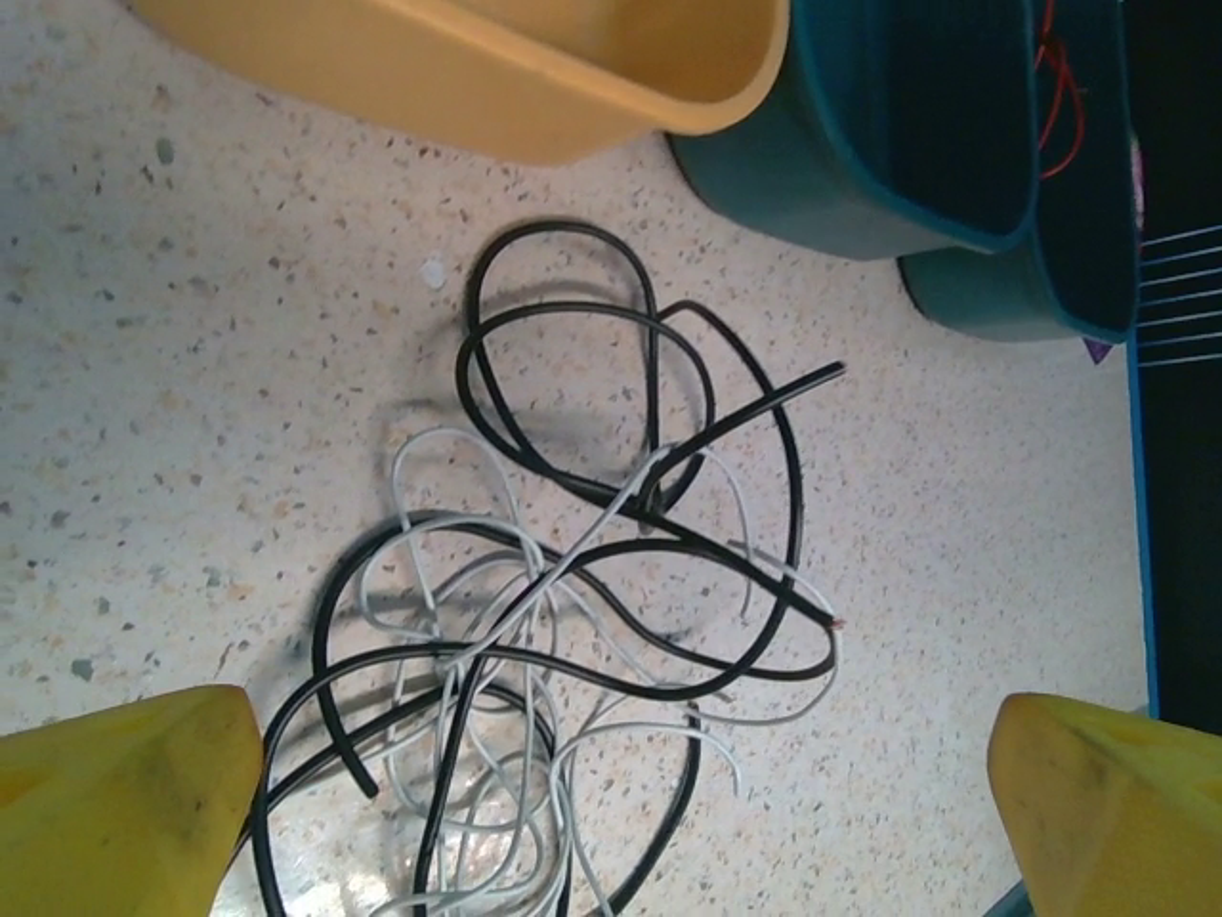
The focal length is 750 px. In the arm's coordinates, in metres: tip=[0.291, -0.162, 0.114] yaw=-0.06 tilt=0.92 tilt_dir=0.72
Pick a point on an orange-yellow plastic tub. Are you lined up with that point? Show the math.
Orange-yellow plastic tub: at (524, 81)
Spot straight below the gripper: (322, 649)
Error right in the picture ≈ 0.011 m
Error up in the picture ≈ 0.113 m
Picture right, in the arm's axes = (cos(yaw), sin(yaw)) = (cos(-0.06), sin(-0.06)) = (0.998, -0.060)
Picture up, in the arm's axes = (-sin(yaw), cos(yaw)) = (0.060, 0.998)
Move = error right × picture right + error up × picture up = 0.011 × (0.998, -0.060) + 0.113 × (0.060, 0.998) = (0.018, 0.112) m
Goal = tip + move = (0.291, -0.162) + (0.018, 0.112) = (0.309, -0.050) m
Distance to move = √(0.018² + 0.112²) = 0.113 m
Lined up (within 0.02 m)? 0.113 ≥ 0.02, so no
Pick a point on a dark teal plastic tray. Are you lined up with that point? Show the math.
Dark teal plastic tray: at (888, 144)
Spot straight below the gripper: (322, 649)
Error right in the picture ≈ 0.240 m
Error up in the picture ≈ 0.207 m
Picture right, in the arm's axes = (cos(yaw), sin(yaw)) = (cos(-0.06), sin(-0.06)) = (0.998, -0.060)
Picture up, in the arm's axes = (-sin(yaw), cos(yaw)) = (0.060, 0.998)
Move = error right × picture right + error up × picture up = 0.240 × (0.998, -0.060) + 0.207 × (0.060, 0.998) = (0.252, 0.192) m
Goal = tip + move = (0.291, -0.162) + (0.252, 0.192) = (0.543, 0.030) m
Distance to move = √(0.252² + 0.192²) = 0.317 m
Lined up (within 0.02 m)? 0.317 ≥ 0.02, so no
